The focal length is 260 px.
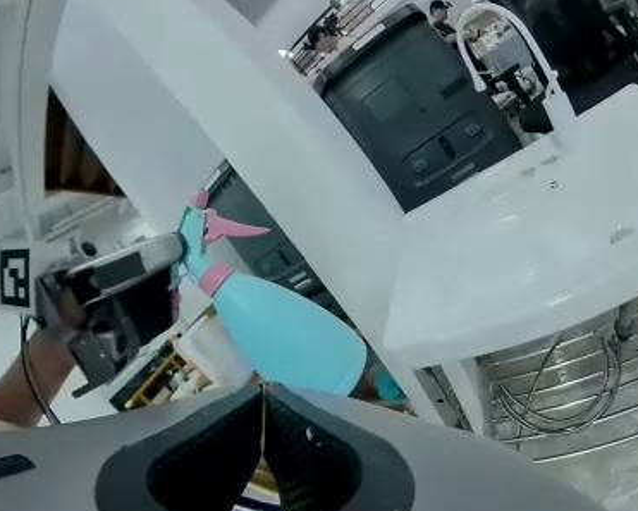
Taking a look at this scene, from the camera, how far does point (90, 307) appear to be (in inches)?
6.54

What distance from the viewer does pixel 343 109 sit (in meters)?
0.88

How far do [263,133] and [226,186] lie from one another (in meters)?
0.59

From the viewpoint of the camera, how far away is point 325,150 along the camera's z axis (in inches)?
19.86

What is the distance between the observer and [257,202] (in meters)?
1.03

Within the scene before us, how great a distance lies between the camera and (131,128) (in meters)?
1.15

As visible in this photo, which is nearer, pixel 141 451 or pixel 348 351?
pixel 141 451

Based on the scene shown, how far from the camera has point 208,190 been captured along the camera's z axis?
1.02 m

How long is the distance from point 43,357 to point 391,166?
102.9cm

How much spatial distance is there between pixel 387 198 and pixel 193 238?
1.882 ft

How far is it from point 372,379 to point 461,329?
75.2cm

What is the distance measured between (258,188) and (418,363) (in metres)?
0.48

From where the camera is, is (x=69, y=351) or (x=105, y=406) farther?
(x=105, y=406)

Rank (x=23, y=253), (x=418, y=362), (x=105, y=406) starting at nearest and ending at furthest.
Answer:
(x=23, y=253) < (x=418, y=362) < (x=105, y=406)

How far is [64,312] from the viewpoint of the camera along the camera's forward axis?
0.14 metres

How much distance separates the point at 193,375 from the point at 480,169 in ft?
4.57

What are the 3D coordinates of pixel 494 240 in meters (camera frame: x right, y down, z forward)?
(0.281, -0.025, 0.391)

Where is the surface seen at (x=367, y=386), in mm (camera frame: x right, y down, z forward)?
(193, 486, 926)

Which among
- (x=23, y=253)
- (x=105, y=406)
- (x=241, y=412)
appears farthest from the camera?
(x=105, y=406)

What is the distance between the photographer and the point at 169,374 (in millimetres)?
1031

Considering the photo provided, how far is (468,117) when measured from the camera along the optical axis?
0.81m

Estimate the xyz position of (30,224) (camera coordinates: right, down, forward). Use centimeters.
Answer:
(-282.8, -33.6, 159.7)

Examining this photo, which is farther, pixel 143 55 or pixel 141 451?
pixel 143 55
